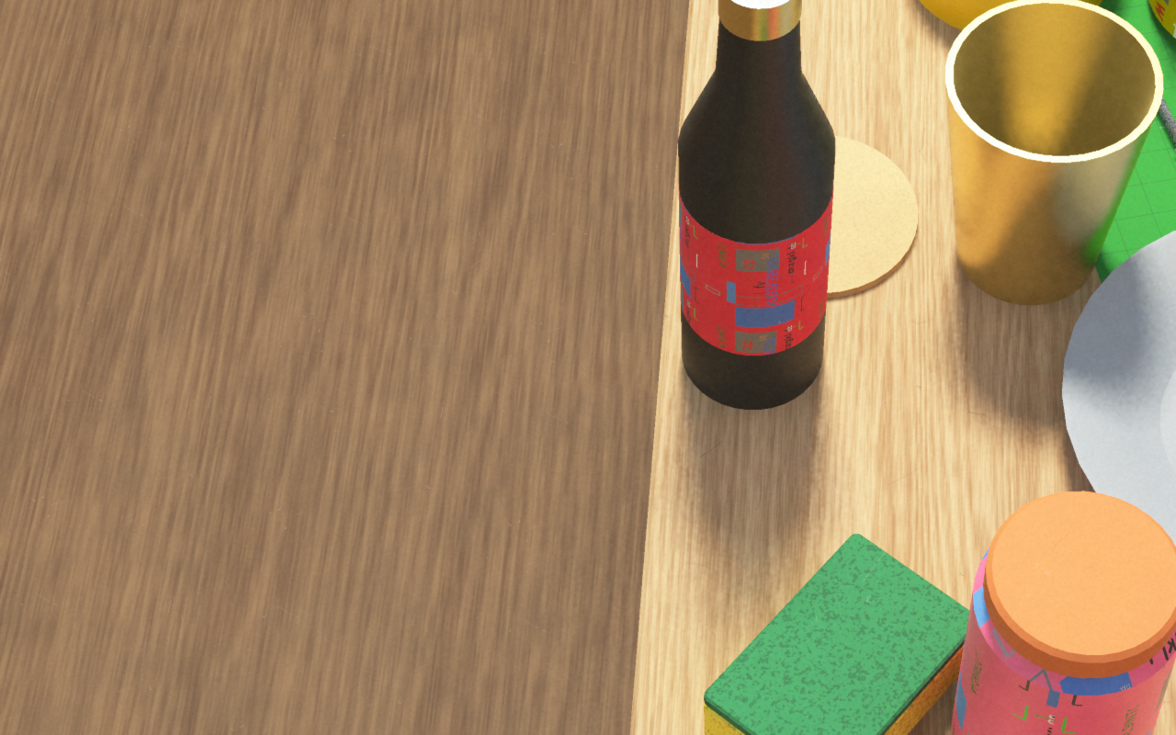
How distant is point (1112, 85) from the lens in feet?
3.590

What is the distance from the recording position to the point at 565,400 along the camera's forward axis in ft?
7.265

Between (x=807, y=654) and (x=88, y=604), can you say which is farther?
(x=88, y=604)

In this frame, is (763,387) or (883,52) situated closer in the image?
(763,387)

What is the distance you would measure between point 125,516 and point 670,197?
54.9 centimetres

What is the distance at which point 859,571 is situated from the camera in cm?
102.6

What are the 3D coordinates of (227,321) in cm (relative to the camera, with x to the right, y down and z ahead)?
(-30.8, -4.0, 227.4)

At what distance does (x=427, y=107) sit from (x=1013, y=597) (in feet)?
5.081

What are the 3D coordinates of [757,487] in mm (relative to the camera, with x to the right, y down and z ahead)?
(69, 49, 1088)

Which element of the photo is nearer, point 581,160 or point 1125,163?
point 1125,163

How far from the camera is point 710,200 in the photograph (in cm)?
100.3

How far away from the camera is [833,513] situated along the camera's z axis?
1080 mm

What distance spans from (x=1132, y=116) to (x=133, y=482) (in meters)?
1.265

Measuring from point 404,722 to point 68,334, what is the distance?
0.480 meters

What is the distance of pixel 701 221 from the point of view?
3.341ft

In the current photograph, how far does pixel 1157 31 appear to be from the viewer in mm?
1217

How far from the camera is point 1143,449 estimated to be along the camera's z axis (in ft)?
3.548
